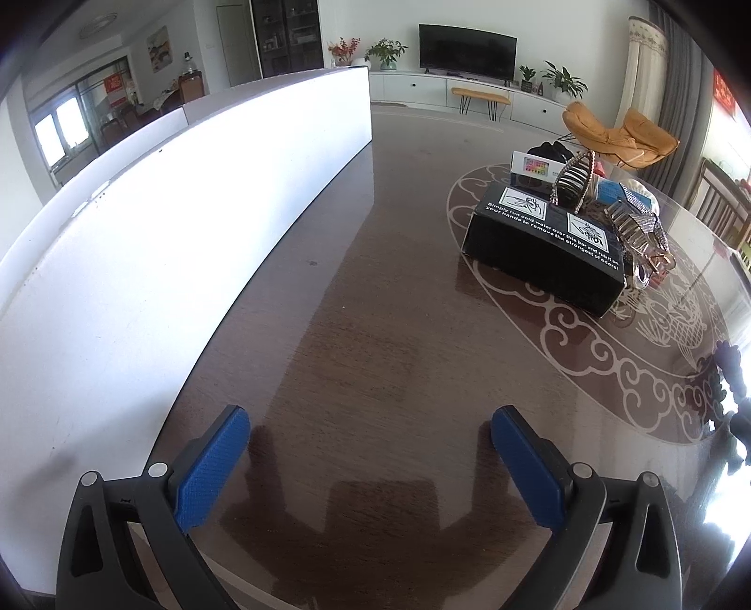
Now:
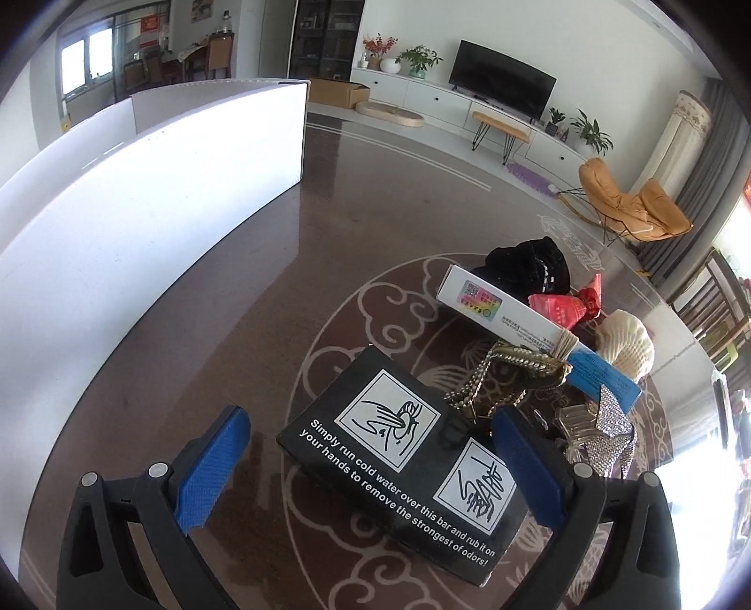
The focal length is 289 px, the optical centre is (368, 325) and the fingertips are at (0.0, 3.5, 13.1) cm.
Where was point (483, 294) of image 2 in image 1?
[537, 162]
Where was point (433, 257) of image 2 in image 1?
[491, 166]
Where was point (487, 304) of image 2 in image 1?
[541, 167]
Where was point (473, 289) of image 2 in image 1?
[530, 161]
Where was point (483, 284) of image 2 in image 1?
[534, 157]
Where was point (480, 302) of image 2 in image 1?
[537, 167]
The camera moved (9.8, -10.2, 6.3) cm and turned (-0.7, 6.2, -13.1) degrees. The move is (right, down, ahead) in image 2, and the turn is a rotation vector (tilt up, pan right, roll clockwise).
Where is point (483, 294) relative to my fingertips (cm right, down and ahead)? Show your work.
Match in image 1: (537, 162)
Lens distortion: too large to triangulate
Depth: about 16.8 cm
Right of the camera: about 7.1 cm
Down from the camera: about -1.9 cm
From the fingertips = (right, down, depth) - fingertips = (7.1, -1.9, 16.8) - (0.0, 3.5, 13.1) = (7.1, -5.4, 3.7) cm
Between the fingers? no
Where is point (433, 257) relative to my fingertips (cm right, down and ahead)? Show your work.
Match in image 1: (491, 166)
Lens distortion: too large to triangulate
Depth: about 23.5 cm
Right of the camera: about 5.5 cm
Down from the camera: about -5.7 cm
From the fingertips = (right, down, depth) - fingertips = (5.5, -5.7, 23.5) - (0.0, 3.5, 13.1) = (5.5, -9.2, 10.4) cm
Between the fingers? no
